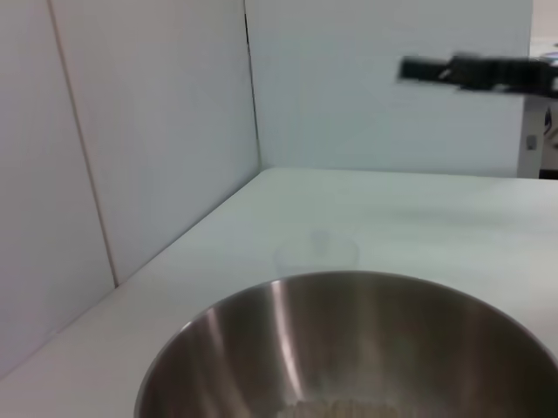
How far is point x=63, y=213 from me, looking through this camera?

Estimated at 49.0 cm.

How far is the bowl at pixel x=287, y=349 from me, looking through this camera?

Estimated at 38.2 cm.

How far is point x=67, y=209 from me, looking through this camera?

Estimated at 49.4 cm.

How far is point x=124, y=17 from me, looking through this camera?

Estimated at 55.2 cm.

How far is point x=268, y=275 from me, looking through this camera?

Estimated at 56.3 cm.

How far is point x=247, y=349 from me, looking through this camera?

Estimated at 36.9 cm.

